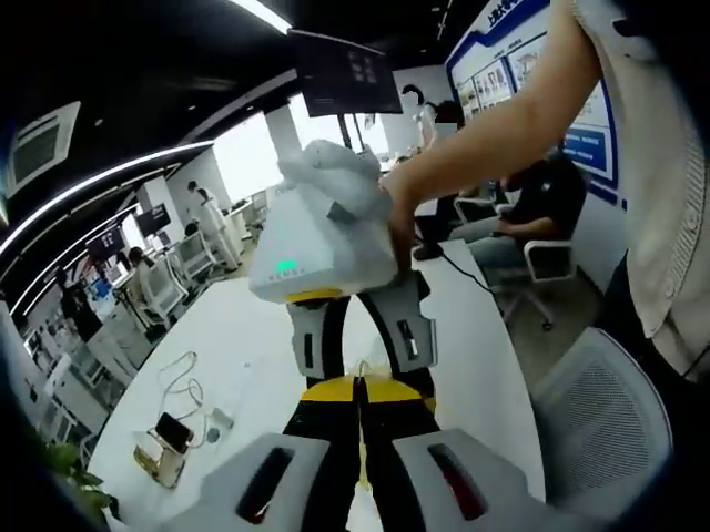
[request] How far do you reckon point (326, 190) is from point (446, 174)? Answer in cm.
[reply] roughly 13 centimeters
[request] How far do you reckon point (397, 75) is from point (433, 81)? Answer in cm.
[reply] roughly 68 centimeters
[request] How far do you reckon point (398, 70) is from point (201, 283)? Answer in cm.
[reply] roughly 502 centimeters
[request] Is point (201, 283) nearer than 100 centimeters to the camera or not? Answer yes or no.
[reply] no
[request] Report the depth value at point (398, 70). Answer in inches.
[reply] roughly 128 inches
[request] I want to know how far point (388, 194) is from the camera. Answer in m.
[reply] roughly 0.10 meters
